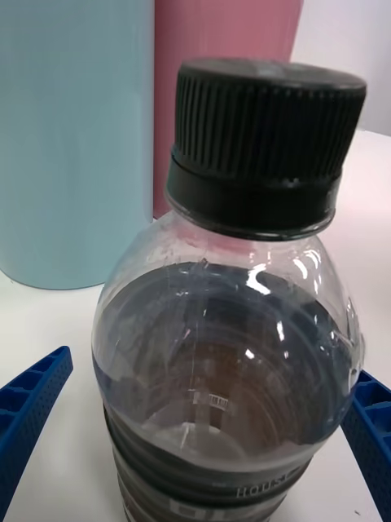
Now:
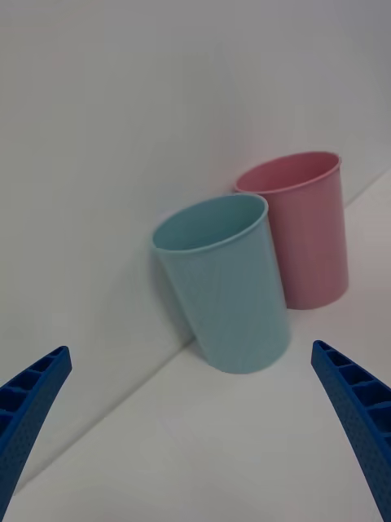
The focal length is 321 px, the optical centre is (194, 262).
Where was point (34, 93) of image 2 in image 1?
out of view
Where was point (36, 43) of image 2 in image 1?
out of view
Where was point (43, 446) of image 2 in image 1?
out of view
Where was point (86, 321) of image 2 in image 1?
out of view
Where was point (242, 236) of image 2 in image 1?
out of view
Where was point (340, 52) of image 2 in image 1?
out of view
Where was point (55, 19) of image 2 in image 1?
out of view
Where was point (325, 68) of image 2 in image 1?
out of view
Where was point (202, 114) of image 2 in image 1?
out of view
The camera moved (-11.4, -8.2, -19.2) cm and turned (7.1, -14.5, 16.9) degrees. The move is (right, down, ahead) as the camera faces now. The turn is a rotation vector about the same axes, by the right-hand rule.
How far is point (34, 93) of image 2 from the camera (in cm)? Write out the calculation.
Same point in image 1: out of view, so can't triangulate
Depth: about 34.7 cm
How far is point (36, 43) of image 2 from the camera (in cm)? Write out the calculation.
Same point in image 1: out of view, so can't triangulate
Depth: about 33.9 cm
